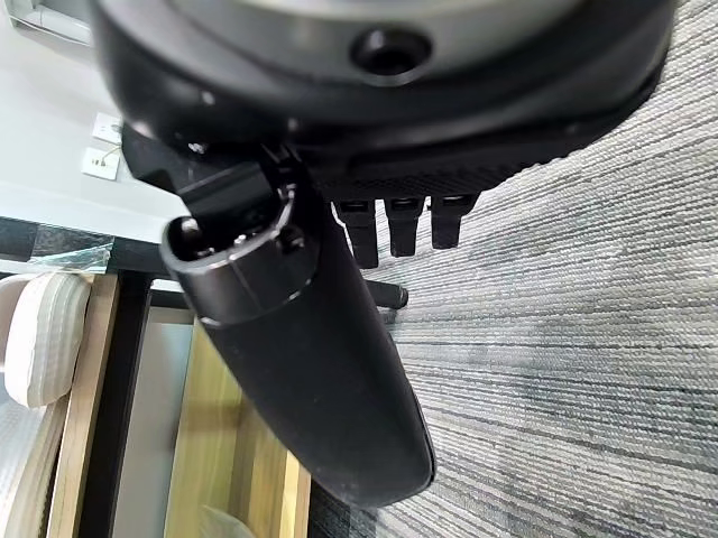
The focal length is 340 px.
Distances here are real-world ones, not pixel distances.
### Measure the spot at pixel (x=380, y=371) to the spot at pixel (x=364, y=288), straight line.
Roughly 17 mm in a straight line.

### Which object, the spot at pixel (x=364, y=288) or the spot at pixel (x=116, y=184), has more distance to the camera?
That would be the spot at pixel (x=116, y=184).

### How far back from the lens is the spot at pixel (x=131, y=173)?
It's roughly 61 mm from the lens.

